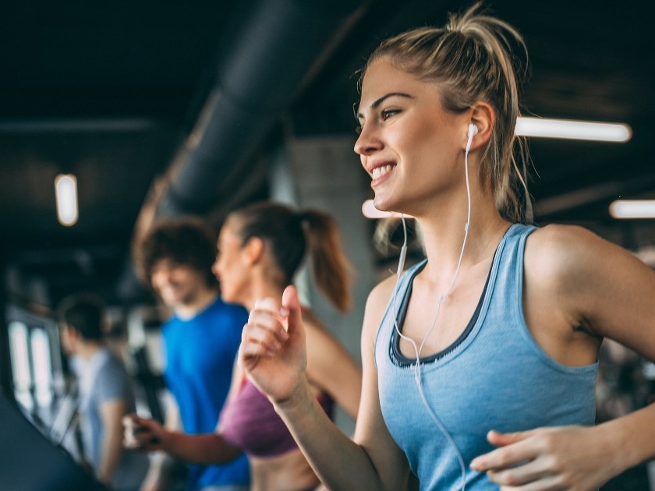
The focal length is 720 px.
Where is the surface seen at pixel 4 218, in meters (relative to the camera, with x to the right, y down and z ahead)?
(-4.57, -0.38, 10.64)

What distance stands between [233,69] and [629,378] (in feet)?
15.5

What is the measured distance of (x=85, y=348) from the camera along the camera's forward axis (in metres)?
4.23

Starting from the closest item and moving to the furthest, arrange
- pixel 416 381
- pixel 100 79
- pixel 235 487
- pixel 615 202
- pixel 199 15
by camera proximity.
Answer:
pixel 416 381, pixel 235 487, pixel 199 15, pixel 100 79, pixel 615 202

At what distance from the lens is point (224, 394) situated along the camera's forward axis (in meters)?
2.50

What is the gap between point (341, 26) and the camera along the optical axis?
3075 mm

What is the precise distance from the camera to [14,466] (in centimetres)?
67

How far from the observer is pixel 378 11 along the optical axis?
414 cm

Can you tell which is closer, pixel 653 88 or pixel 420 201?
pixel 420 201

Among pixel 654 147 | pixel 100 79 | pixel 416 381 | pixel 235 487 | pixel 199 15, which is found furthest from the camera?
pixel 654 147

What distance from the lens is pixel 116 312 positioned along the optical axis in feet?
69.8

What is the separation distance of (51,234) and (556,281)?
39.6 feet

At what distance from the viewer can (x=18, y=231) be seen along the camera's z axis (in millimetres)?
11551

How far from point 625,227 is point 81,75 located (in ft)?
38.0

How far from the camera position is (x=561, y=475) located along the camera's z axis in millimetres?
744

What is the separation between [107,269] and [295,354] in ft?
51.5

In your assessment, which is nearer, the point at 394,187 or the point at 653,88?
the point at 394,187

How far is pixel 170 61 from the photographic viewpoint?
5.49 m

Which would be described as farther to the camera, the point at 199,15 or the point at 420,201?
the point at 199,15

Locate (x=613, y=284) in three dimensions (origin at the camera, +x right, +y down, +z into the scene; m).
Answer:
(0.35, 0.05, 0.86)

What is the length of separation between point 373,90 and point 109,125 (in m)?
5.42

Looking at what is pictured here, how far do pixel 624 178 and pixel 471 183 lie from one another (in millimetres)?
9006

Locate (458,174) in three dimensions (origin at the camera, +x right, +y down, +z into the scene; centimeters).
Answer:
(19, -10, 105)
